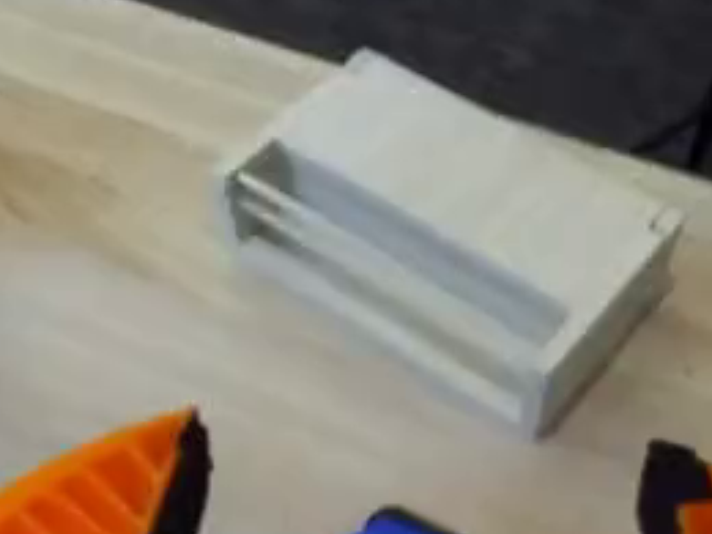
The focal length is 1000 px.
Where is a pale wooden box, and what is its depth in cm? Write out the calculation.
Position in the image: (409, 206)
Edges: (265, 132), (625, 335)
Size in the image = √((625 - 265)² + (335 - 132)²) = 413 px
Actual size ≈ 19.0 cm
Depth = focal length × actual size / size in the image = 1000 × 19.0 / 413 = 46.0 cm
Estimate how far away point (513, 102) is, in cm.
183.0
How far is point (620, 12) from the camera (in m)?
1.973
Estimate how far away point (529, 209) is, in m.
0.442
